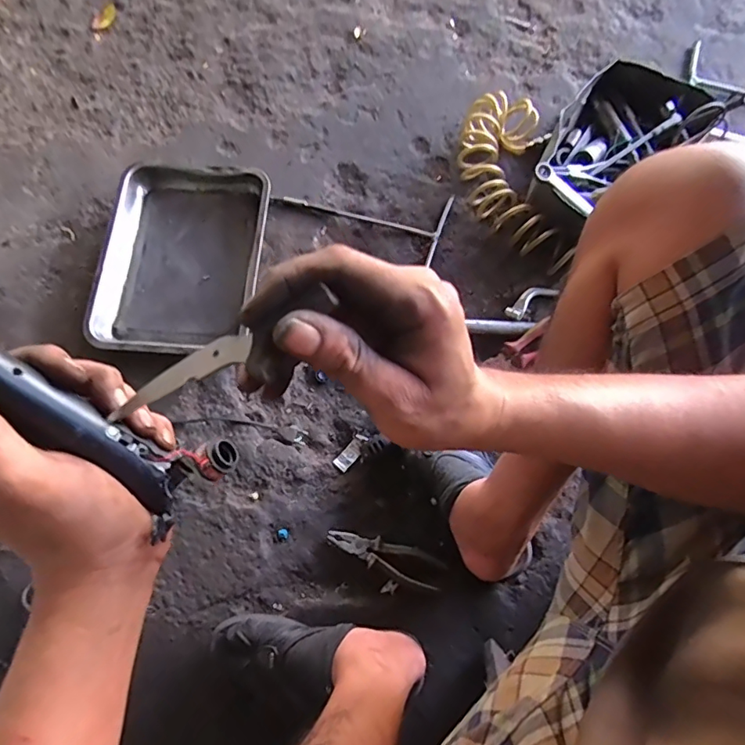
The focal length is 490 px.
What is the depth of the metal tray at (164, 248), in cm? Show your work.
Opposite edges: (176, 167), (176, 355)
Real size across the line of sight ≈ 32.4 cm
Size in the image = 355 − 167 = 188 px
Distance from the camera = focal length × real size / size in the image = 490 × 32.4 / 188 = 84.4 cm
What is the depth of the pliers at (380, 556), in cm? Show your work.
Opposite edges: (329, 530), (441, 572)
Real size across the line of sight ≈ 17.6 cm
Size in the image = √((441 − 329)² + (572 − 530)²) = 120 px
Distance from the camera = focal length × real size / size in the image = 490 × 17.6 / 120 = 71.9 cm
